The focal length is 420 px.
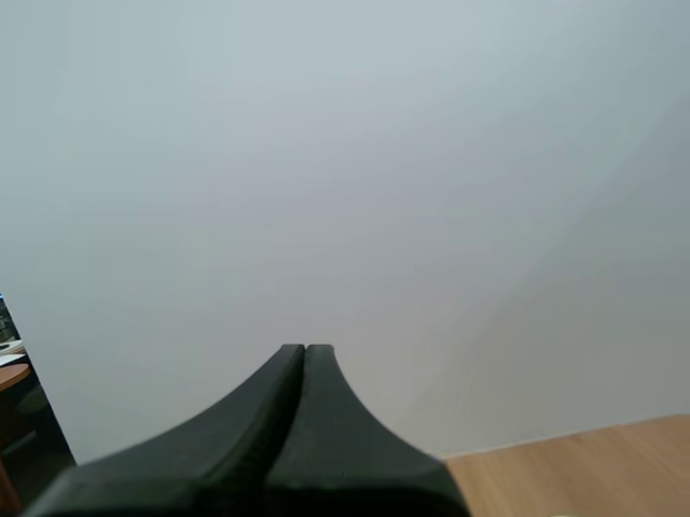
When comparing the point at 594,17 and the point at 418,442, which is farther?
the point at 418,442

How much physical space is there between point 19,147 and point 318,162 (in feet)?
1.099

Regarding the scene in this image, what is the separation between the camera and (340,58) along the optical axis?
0.446 m

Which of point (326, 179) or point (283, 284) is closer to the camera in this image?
point (326, 179)

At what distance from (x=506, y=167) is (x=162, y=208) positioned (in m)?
0.402

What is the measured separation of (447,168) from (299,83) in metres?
0.190

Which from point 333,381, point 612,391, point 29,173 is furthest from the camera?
point 612,391

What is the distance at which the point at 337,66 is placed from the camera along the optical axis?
448 millimetres

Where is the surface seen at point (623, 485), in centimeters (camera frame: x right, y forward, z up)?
(28.9, 44.2, -24.3)

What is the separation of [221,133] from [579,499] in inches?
21.76

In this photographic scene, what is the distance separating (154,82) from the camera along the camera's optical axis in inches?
17.79

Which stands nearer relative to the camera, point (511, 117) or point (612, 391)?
point (511, 117)

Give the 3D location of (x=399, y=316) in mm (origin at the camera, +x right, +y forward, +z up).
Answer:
(58, 522, -73)

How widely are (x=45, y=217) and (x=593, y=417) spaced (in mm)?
719

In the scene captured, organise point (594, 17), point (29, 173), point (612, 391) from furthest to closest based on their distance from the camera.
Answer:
1. point (612, 391)
2. point (29, 173)
3. point (594, 17)

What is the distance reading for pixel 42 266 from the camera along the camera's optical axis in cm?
50.6

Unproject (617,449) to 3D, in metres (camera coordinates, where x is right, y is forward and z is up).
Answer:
(0.314, 0.493, -0.229)

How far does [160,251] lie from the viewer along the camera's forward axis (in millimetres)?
503

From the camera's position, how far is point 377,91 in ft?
1.499

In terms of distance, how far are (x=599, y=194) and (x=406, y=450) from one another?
0.521m

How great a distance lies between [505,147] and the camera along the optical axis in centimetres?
47.4

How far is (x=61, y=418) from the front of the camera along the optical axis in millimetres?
563

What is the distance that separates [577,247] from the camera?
0.499 m
